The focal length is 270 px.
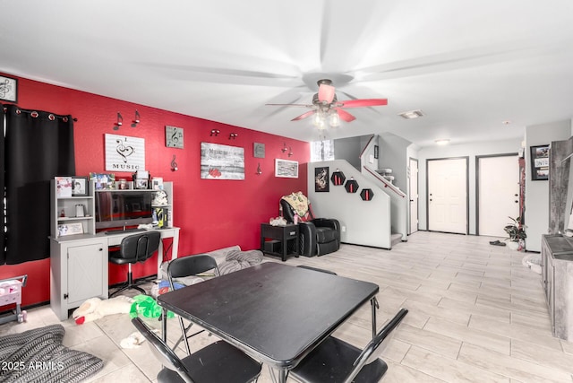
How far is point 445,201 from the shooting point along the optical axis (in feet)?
24.7

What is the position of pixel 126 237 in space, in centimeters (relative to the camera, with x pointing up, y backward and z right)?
(-52, -311, -183)

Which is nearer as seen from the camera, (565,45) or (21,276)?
(565,45)

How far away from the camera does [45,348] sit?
2100 mm

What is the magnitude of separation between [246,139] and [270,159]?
2.51ft

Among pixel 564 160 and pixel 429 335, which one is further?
pixel 564 160

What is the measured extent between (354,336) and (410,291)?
1.37m

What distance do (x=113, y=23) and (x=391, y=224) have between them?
638cm

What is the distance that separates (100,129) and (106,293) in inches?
78.3

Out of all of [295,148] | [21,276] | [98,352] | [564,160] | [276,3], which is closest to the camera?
[276,3]

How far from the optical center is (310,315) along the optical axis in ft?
4.49

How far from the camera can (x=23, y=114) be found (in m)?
2.87

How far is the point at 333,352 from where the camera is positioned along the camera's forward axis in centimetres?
155

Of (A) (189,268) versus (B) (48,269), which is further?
(B) (48,269)

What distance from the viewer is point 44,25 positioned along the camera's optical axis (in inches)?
76.9

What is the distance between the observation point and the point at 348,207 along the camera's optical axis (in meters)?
6.11

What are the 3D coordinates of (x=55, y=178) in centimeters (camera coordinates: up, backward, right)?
(13, -289, -245)

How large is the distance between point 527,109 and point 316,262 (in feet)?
13.1

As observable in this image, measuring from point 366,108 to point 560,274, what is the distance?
2.77 metres

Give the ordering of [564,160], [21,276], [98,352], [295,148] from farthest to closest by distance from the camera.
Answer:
[295,148] > [564,160] > [21,276] > [98,352]

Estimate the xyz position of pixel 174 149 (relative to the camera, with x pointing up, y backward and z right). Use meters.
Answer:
(0.65, -4.19, -1.73)

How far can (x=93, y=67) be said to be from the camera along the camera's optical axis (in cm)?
265

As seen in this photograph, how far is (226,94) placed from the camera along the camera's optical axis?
342 centimetres
